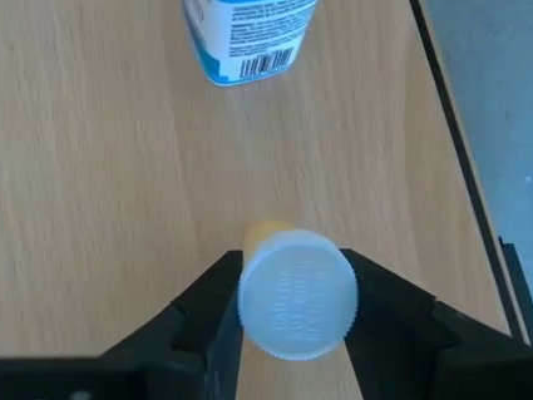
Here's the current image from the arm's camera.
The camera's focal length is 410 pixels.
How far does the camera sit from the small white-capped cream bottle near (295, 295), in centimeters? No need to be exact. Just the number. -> 8
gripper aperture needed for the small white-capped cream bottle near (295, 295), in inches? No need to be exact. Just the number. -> 1
